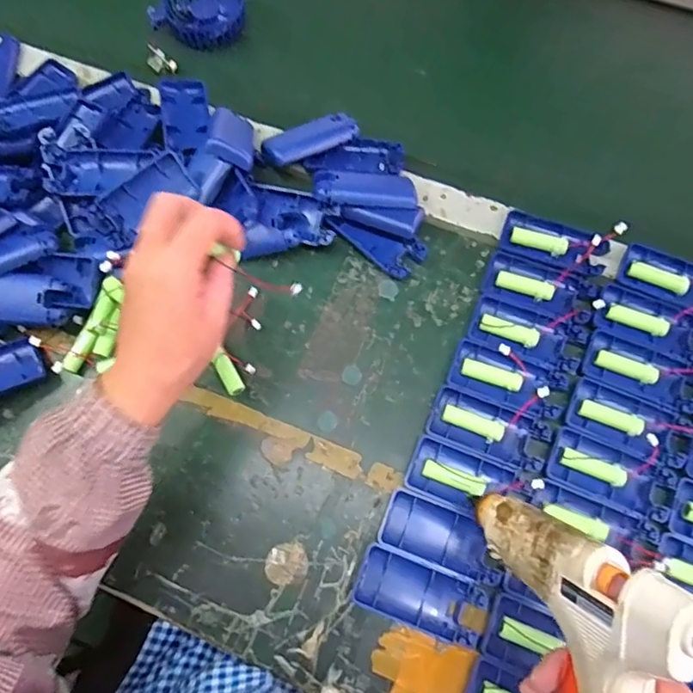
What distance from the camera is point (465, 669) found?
0.38 meters

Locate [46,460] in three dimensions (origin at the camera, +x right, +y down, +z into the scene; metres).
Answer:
(-0.172, 0.066, 0.306)

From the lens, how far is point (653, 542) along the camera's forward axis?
1.300ft

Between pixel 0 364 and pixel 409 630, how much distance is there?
403 millimetres

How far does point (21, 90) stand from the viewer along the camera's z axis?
0.55m

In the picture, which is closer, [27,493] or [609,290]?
[27,493]

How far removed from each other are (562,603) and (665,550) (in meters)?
0.17

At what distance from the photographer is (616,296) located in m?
0.46

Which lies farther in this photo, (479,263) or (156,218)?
(479,263)

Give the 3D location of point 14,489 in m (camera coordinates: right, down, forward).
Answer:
(-0.192, 0.083, 0.308)

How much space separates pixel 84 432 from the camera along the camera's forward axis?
0.31m

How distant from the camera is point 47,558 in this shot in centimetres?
30.1

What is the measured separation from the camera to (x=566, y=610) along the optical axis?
28.2cm

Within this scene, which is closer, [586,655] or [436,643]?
[586,655]

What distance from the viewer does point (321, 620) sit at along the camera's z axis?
39.9 cm

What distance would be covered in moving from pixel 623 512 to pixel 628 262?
0.701ft

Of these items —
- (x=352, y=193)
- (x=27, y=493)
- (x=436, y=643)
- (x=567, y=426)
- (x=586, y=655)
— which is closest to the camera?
(x=586, y=655)

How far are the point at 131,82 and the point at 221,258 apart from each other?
32.7 centimetres

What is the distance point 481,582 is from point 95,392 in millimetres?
301

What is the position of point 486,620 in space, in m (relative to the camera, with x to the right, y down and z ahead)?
(0.102, 0.200, 0.388)

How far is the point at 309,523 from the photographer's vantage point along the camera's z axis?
42.3cm

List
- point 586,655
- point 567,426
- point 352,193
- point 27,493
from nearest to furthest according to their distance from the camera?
point 586,655
point 27,493
point 567,426
point 352,193

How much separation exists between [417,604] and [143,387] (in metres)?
0.26
